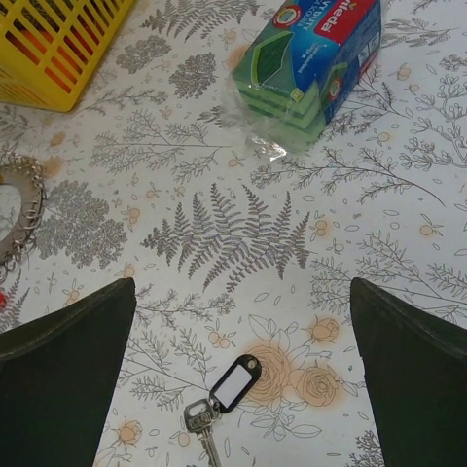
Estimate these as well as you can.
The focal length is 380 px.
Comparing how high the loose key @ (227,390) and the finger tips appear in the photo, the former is lower.
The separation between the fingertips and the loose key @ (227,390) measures 16.6 centimetres.
